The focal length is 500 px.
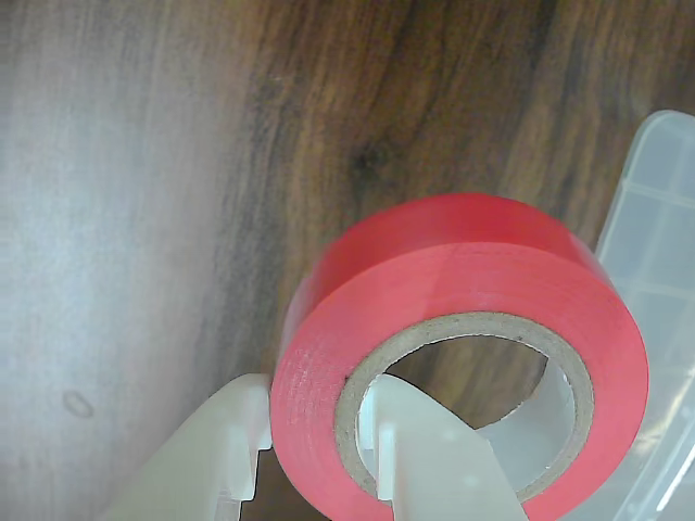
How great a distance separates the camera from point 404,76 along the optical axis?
167 mm

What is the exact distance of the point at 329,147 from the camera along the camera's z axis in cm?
17.5

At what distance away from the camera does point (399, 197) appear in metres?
0.184

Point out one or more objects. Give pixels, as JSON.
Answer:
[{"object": "tape", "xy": [456, 282]}]

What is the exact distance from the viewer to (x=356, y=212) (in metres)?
0.185
